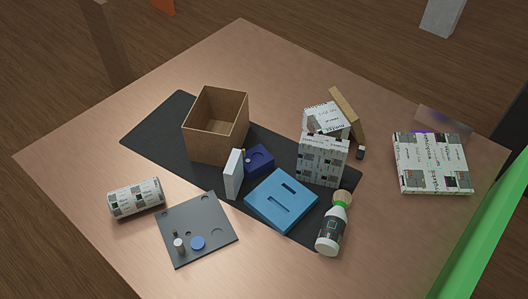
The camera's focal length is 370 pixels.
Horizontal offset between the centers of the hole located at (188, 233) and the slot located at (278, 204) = 21.6 cm
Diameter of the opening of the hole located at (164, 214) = 1.3 cm
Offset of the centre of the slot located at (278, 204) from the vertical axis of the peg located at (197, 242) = 20.3 cm
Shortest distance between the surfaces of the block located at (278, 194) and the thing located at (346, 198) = 3.5 cm
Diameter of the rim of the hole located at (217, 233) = 2.7 cm
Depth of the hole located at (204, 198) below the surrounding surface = 0.5 cm
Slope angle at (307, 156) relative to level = 90°
